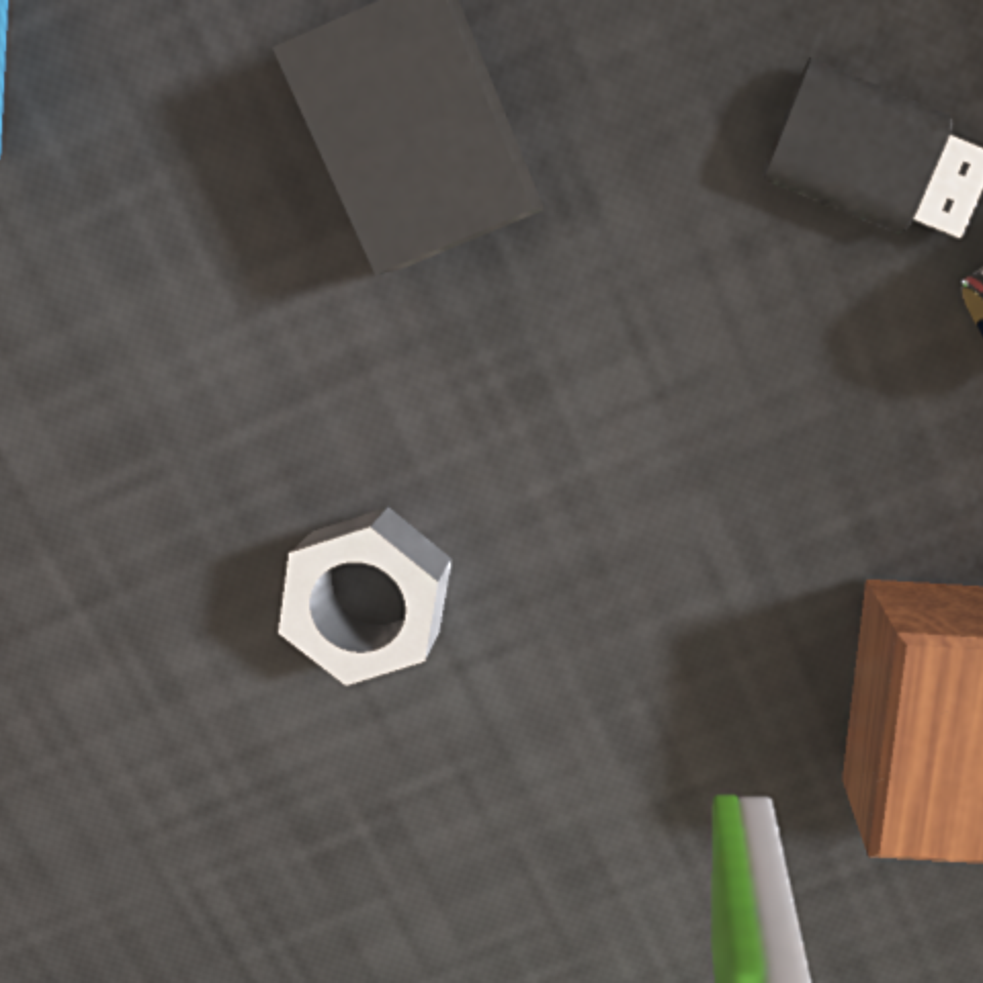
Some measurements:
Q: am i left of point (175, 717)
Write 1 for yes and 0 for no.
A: 0
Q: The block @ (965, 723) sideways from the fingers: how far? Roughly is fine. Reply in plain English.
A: The left/right gap between the gripper fingers and the block @ (965, 723) measures 9 centimetres to the right.
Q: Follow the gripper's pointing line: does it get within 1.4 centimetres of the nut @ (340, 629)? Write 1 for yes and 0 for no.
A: 0
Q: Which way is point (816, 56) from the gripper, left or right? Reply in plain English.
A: To center on point (816, 56), the arm must translate right.
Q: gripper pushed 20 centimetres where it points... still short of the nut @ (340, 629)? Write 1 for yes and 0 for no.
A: 0
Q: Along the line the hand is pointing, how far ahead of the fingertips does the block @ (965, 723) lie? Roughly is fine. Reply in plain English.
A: Counting only the direction the gripper points, the block @ (965, 723) is ahead of the jaw tips by 7 centimetres.
